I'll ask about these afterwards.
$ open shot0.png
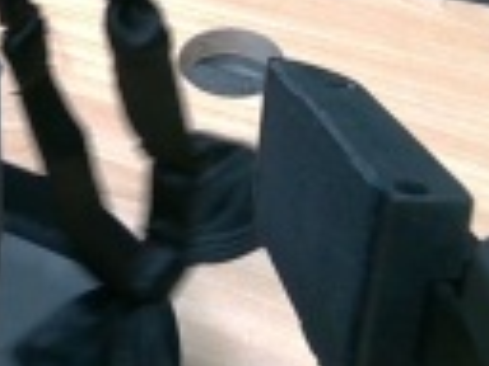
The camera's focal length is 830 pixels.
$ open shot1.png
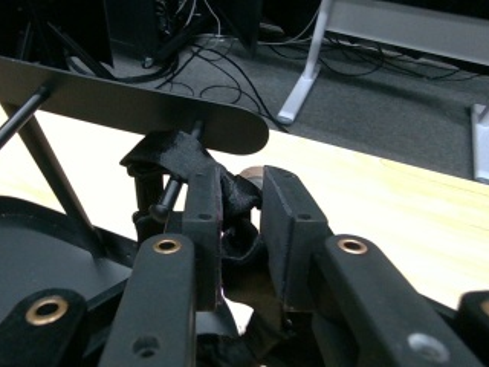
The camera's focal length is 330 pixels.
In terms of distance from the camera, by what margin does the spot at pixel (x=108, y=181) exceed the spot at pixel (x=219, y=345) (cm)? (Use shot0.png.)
4.6 cm.
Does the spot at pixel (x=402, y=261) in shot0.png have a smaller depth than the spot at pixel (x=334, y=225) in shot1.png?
Yes.
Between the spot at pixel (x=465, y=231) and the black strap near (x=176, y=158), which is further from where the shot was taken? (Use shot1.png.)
The spot at pixel (x=465, y=231).
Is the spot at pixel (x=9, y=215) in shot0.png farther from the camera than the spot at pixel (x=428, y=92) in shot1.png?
No.
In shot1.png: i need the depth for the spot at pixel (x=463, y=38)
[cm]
131.6 cm.
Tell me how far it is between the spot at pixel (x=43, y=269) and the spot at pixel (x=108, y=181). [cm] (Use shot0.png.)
5.3 cm.
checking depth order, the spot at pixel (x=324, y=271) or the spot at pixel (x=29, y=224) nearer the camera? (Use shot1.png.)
The spot at pixel (x=324, y=271).
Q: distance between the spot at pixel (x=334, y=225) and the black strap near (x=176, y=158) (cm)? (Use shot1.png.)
24.6 cm.
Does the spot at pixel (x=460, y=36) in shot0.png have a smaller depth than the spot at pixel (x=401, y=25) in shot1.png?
Yes.
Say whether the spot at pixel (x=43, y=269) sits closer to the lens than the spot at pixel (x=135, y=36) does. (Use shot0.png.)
No.
